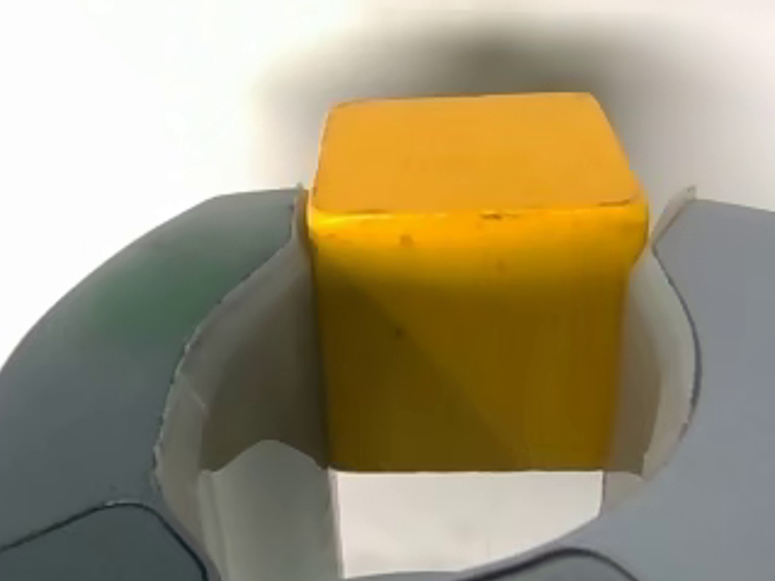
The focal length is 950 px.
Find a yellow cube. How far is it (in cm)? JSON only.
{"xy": [477, 224], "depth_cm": 10.7}
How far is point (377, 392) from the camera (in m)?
0.118
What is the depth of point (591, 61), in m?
0.208
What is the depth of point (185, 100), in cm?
21.9
